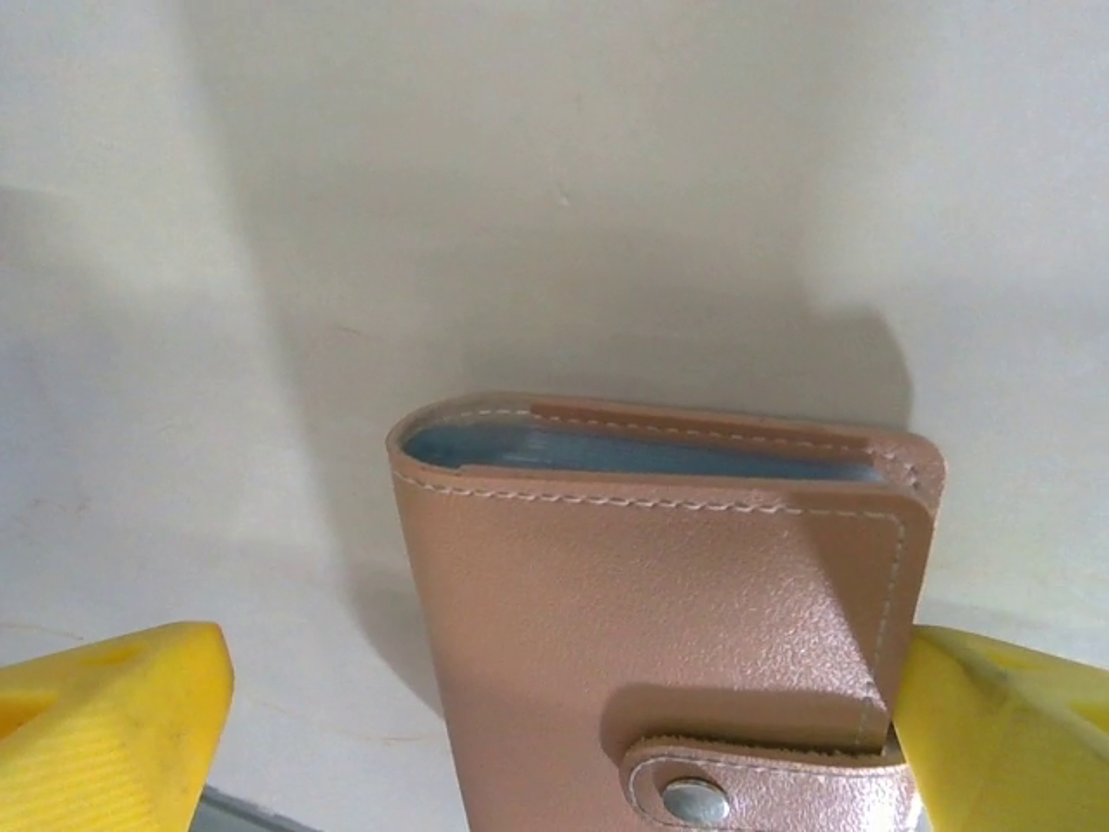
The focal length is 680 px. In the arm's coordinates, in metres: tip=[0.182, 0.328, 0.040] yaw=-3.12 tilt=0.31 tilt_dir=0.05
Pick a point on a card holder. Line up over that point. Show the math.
Card holder: pixel (659, 626)
Spot straight below the gripper: (566, 645)
Error right in the image ≈ 0.012 m
Error up in the image ≈ 0.007 m
Image right, in the arm's axes = (cos(yaw), sin(yaw)) = (cos(-3.12), sin(-3.12)) = (-1.000, -0.022)
Image up, in the arm's axes = (-sin(yaw), cos(yaw)) = (0.022, -1.000)
Move = error right × image right + error up × image up = 0.012 × (-1.000, -0.022) + 0.007 × (0.022, -1.000) = (-0.012, -0.007) m
New position = tip + move = (0.182, 0.328) + (-0.012, -0.007) = (0.170, 0.321) m
Distance to move = √((-0.012)² + (-0.007)²) = 0.014 m
Lined up already (within 0.02 m)? 0.014 < 0.02, so yes
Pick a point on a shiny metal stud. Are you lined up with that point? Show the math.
Shiny metal stud: pixel (695, 801)
Spot straight below the gripper: (566, 645)
Error right in the image ≈ 0.021 m
Error up in the image ≈ -0.020 m
Image right, in the arm's axes = (cos(yaw), sin(yaw)) = (cos(-3.12), sin(-3.12)) = (-1.000, -0.022)
Image up, in the arm's axes = (-sin(yaw), cos(yaw)) = (0.022, -1.000)
Move = error right × image right + error up × image up = 0.021 × (-1.000, -0.022) + (-0.020) × (0.022, -1.000) = (-0.021, 0.020) m
New position = tip + move = (0.182, 0.328) + (-0.021, 0.020) = (0.161, 0.348) m
Distance to move = √((-0.021)² + 0.020²) = 0.029 m
Lined up (within 0.02 m)? 0.029 ≥ 0.02, so no
